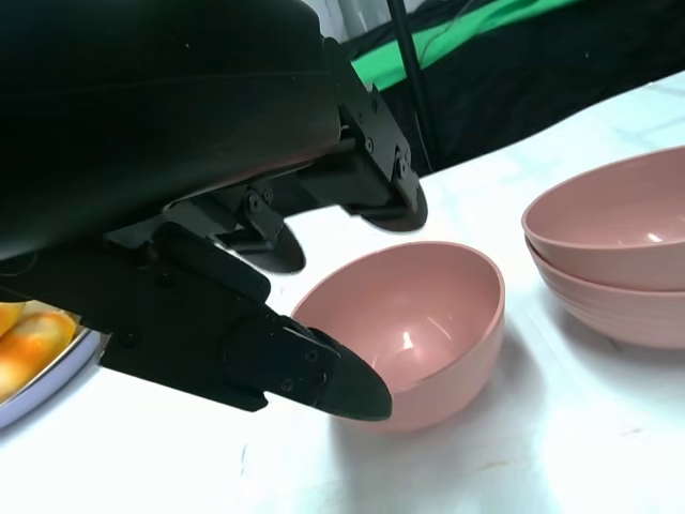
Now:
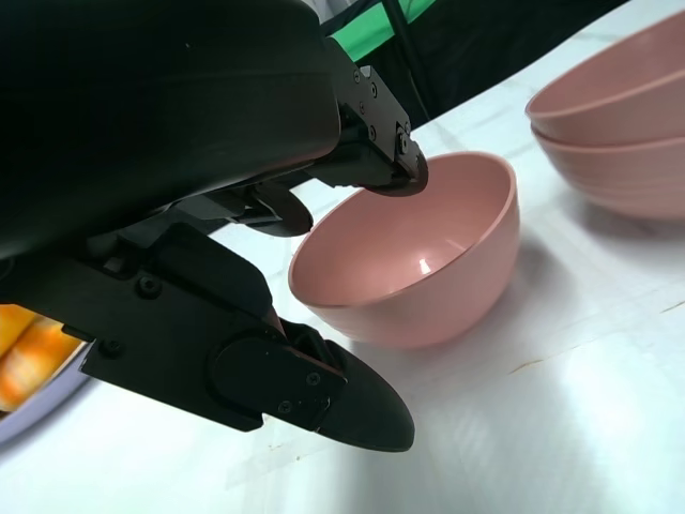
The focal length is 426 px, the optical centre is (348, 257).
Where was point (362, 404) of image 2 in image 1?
on the gripper
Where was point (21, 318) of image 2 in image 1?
[4, 324]
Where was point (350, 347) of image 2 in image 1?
hidden
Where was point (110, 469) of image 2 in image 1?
[75, 497]
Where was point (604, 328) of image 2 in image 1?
[567, 440]
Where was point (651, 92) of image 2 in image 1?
[634, 250]
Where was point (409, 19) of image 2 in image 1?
[422, 65]
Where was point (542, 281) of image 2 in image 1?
[517, 378]
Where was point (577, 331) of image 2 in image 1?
[543, 438]
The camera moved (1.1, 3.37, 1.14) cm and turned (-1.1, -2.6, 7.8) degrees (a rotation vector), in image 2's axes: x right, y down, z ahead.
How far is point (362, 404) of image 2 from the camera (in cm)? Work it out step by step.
Same point in image 1: it moves with the camera, so can't triangulate
Depth by eye ≈ 10.5 cm
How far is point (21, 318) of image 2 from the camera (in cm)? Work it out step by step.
Same point in image 1: (4, 324)
Lens distortion: small
With the camera's turn undone = (4, 324) rotated by (1.1, 2.6, -7.8) degrees = (47, 357)
Disparity in y = 357 - 318 = 39 px
Pixels from centre = 357 - 257 = 100 px
Depth = (focal length × move down - pixels from centre × move ahead) / disparity = (426 × 3.37 - 100 × 1.14) / 39 = (1435.62 - 114) / 39 = 1321.62 / 39 = 33.9 cm
